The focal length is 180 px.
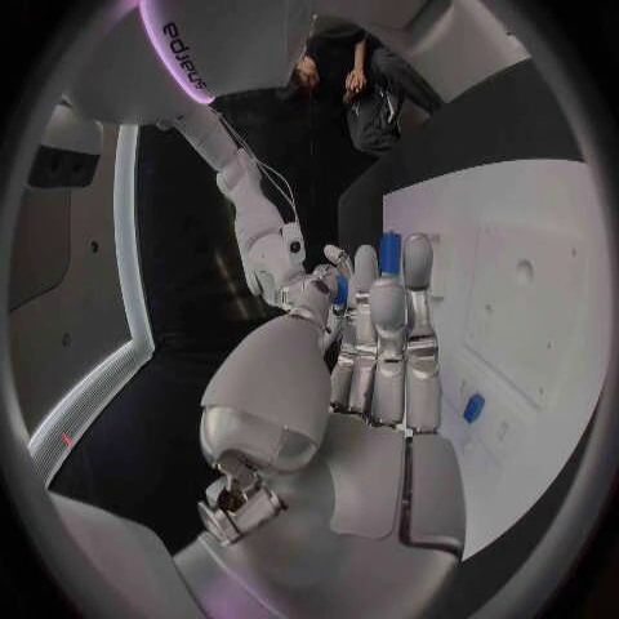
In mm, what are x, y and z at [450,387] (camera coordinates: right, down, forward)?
(178, 81, 171)

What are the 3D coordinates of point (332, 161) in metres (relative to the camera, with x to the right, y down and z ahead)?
(0.157, -0.950, 1.196)

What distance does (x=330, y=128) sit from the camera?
3.624ft

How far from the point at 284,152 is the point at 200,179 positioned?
0.70 m

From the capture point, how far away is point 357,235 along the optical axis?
49.9cm

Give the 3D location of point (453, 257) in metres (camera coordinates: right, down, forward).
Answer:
(0.171, -0.051, 0.165)

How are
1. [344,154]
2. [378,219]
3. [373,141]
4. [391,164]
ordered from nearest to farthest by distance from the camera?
[391,164]
[378,219]
[373,141]
[344,154]

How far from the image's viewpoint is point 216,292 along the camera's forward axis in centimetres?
140.5

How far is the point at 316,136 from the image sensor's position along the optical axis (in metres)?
1.12

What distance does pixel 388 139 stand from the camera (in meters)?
0.87

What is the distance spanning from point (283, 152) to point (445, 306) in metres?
1.41

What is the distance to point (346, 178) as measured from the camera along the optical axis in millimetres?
1243

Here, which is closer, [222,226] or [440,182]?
[440,182]

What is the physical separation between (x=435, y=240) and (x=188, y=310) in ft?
6.01

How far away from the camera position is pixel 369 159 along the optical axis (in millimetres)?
1200

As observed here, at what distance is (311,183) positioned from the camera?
1.23 meters

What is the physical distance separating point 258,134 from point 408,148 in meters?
1.34

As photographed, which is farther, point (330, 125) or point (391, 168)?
point (330, 125)

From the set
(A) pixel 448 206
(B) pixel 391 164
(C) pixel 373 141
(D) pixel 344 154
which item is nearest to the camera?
(A) pixel 448 206

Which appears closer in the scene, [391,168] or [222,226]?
[391,168]

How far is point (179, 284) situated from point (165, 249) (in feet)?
0.96

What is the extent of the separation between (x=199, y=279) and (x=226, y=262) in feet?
0.99

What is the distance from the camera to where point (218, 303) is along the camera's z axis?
144.1cm
